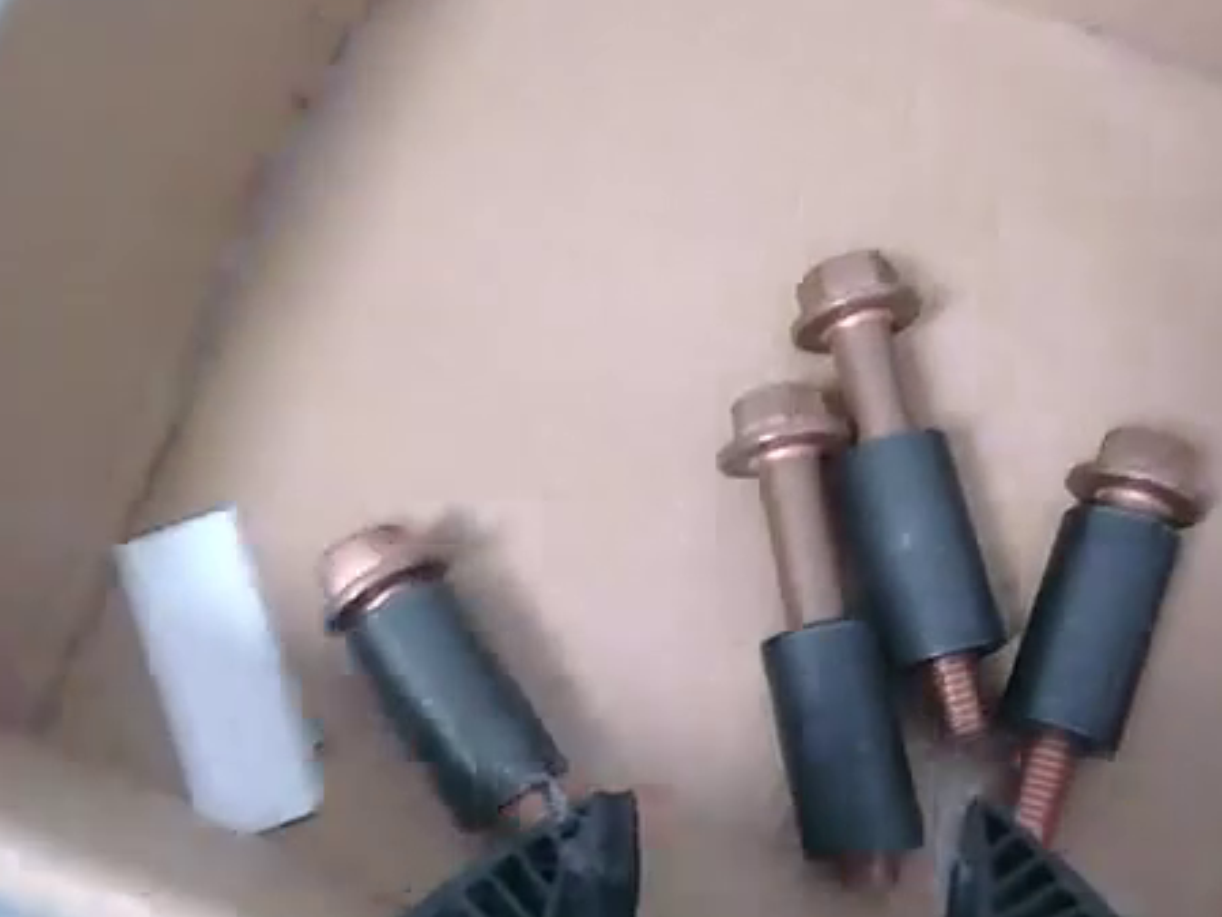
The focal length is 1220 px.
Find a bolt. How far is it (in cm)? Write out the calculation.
Location: (785, 425)
Opposite edges: (778, 588), (788, 384)
Size in the image = sqrt((788 - 778)^2 + (588 - 384)^2) = 204 px
Physical size ≈ 3.1 cm
Distance from the camera = focal length * physical size / size in the image = 1220 * 3.1 / 204 = 18.5 cm
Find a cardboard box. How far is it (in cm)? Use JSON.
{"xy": [464, 276], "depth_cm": 20.3}
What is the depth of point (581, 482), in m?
0.198
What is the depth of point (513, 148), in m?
0.207
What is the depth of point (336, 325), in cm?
20.1
